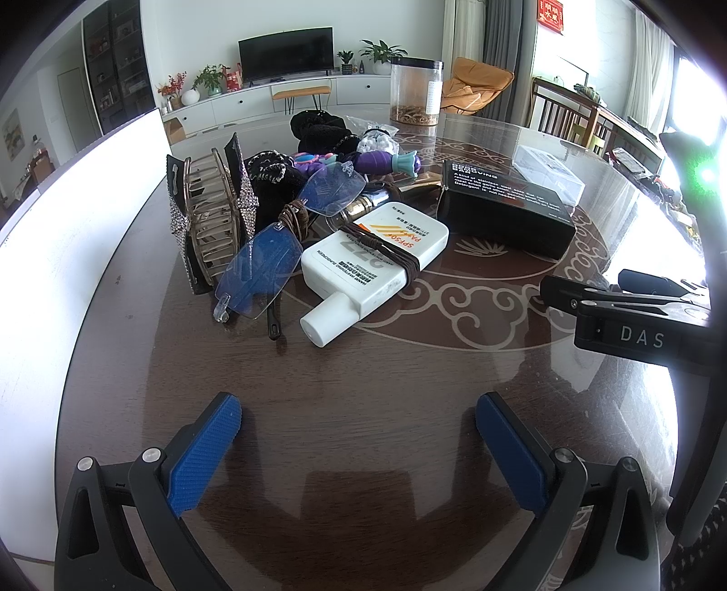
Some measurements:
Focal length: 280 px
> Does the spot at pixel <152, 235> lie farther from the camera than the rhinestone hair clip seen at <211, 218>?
Yep.
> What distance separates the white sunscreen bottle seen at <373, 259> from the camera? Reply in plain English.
About 143 millimeters from the camera.
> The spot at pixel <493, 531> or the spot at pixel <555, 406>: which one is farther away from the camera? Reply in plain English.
I'd go with the spot at pixel <555, 406>.
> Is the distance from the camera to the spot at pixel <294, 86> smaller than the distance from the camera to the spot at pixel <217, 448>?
Nope.
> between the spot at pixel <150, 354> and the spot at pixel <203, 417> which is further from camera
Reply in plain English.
The spot at pixel <150, 354>, I'd say.
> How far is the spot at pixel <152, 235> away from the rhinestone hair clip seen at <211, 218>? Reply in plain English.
124 millimeters
